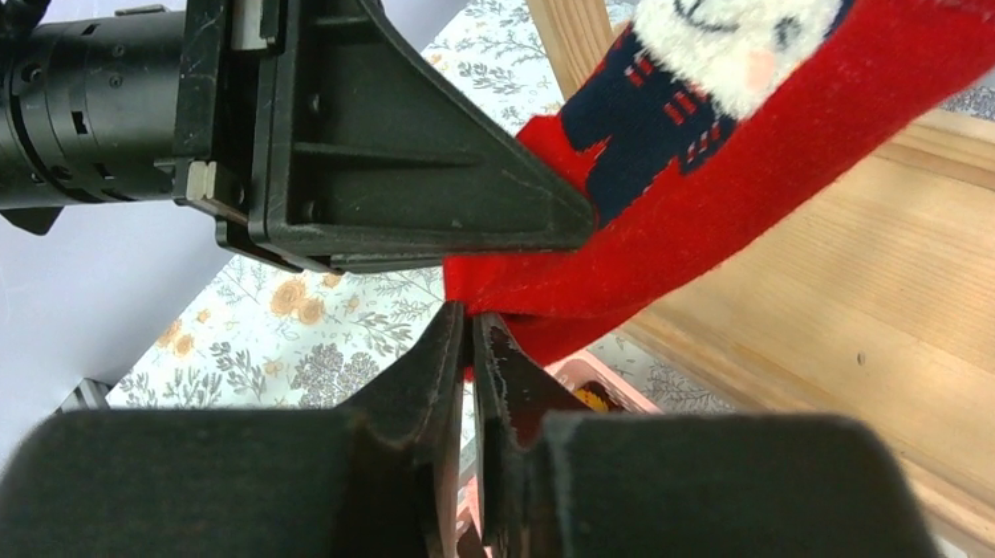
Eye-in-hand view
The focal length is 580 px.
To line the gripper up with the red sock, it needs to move 47 mm right.
